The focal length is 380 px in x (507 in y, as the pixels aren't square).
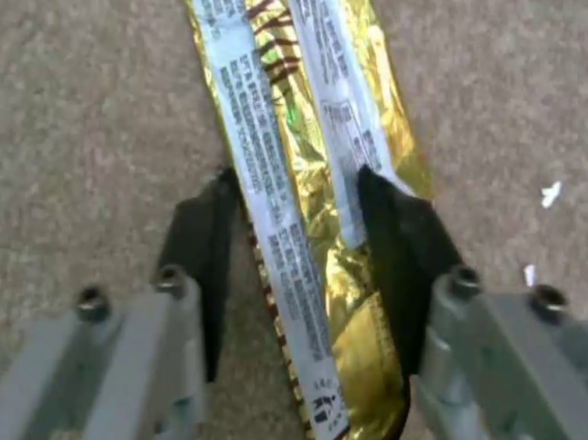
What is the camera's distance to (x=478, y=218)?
154mm

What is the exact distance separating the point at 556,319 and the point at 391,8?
0.10 m

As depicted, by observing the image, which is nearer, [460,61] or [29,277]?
[29,277]

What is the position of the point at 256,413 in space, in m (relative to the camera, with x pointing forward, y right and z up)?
(0.117, -0.012, -0.045)

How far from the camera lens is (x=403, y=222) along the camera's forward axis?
10.1 centimetres

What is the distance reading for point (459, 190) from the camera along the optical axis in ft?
0.50

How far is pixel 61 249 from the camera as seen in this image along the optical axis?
100mm

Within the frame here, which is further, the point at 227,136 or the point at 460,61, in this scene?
the point at 460,61

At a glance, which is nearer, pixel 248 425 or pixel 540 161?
pixel 248 425

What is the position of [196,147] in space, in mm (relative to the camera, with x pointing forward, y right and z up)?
(116, -31, 17)

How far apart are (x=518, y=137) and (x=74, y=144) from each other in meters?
0.17

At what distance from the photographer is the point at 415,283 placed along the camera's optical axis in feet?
0.31

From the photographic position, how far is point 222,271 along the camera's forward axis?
0.10 meters

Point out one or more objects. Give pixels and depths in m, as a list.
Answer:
- wrapper (295, 118): 0.117 m

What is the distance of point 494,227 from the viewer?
0.513 ft

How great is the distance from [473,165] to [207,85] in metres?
0.11

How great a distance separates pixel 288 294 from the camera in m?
0.12
